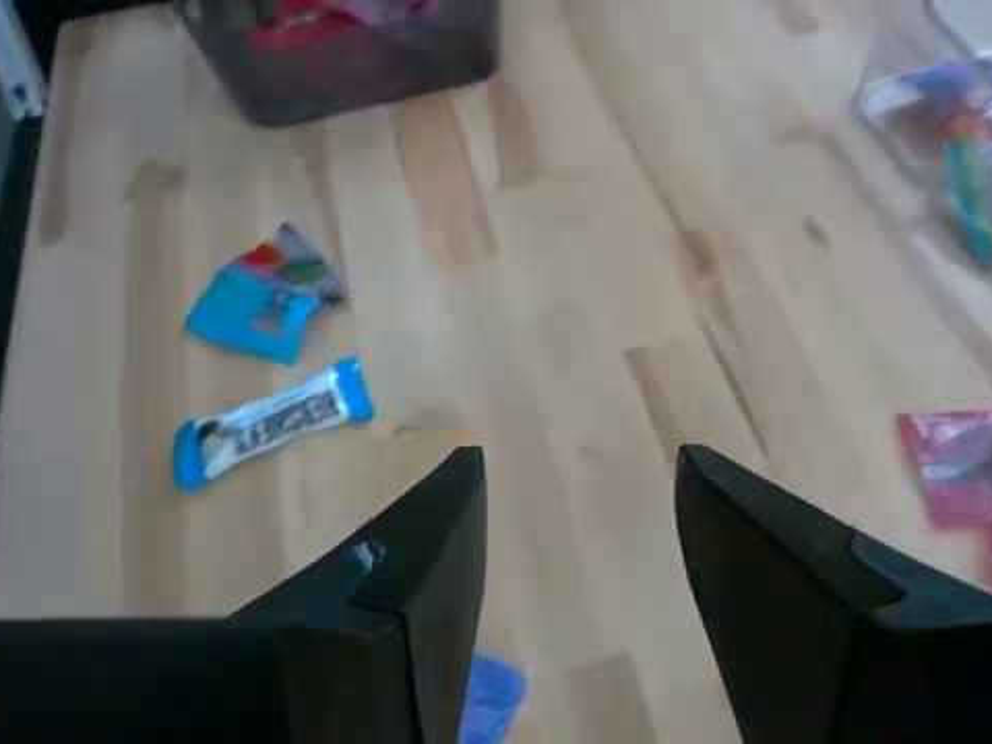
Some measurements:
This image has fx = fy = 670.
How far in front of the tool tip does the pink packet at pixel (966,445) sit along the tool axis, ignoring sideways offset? 179 mm
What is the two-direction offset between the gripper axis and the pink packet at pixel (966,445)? 187 mm right / 85 mm down
